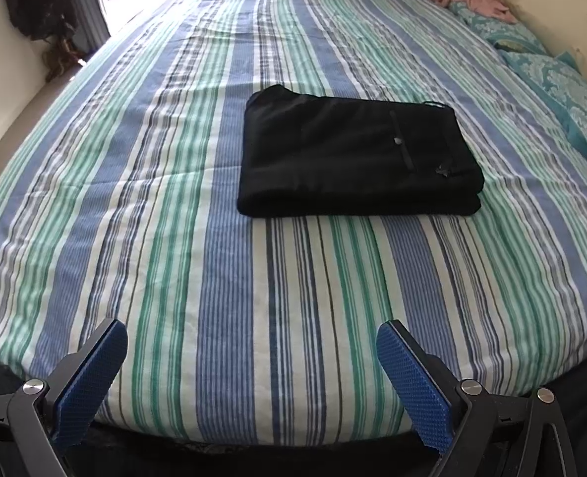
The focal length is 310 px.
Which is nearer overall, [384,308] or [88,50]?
[384,308]

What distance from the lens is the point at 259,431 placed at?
234 mm

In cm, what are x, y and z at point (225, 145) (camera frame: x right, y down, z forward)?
(-9.9, -14.0, 43.4)

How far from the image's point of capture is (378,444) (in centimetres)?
26.4

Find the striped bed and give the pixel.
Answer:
(204, 278)

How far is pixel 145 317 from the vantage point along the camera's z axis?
277 millimetres

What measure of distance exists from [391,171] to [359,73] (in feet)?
1.26

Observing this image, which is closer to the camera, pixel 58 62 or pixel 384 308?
pixel 384 308

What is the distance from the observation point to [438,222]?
36.2 cm

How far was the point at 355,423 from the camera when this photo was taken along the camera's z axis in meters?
0.24

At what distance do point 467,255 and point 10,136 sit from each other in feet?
7.68

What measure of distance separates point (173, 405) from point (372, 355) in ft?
0.61

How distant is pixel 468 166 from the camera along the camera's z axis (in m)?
0.34

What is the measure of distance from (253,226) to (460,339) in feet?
0.86

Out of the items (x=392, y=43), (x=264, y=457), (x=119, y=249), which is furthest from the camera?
(x=392, y=43)

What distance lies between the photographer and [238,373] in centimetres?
25.1

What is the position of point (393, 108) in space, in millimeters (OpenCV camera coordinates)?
(156, -193, 416)

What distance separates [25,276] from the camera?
0.957ft
